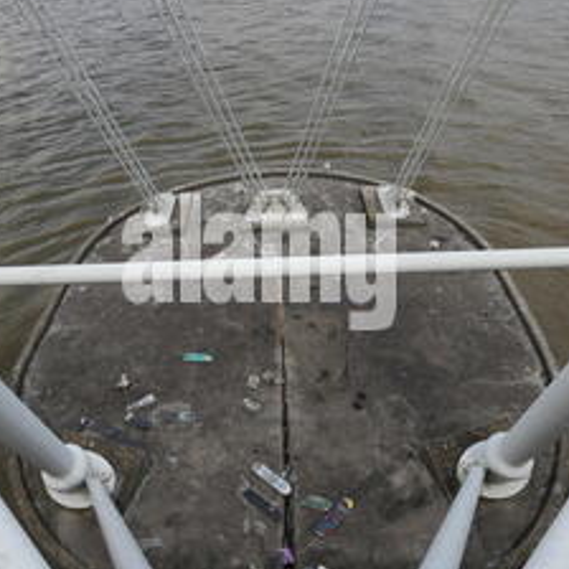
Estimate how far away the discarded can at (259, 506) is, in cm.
512.9
